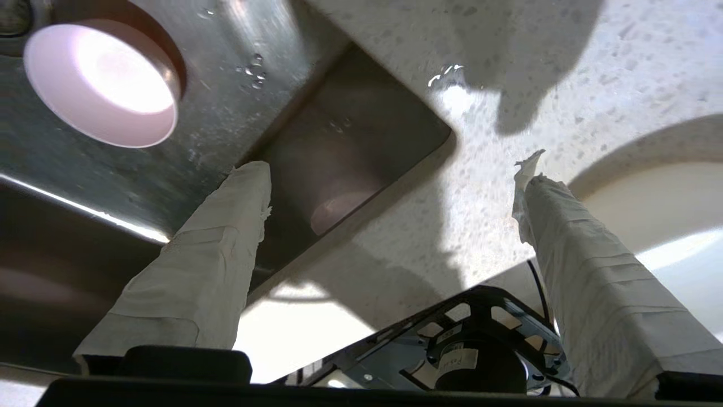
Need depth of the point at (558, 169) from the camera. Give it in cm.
Depth: 17.5cm.
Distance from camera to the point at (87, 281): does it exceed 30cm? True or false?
true
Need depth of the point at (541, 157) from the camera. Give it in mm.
171mm, roughly.
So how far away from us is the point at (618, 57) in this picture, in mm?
I'd estimate 136mm.
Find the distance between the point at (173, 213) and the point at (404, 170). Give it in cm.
Roughly 44.2cm in a straight line.
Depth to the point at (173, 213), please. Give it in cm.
I'd estimate 52.0cm.
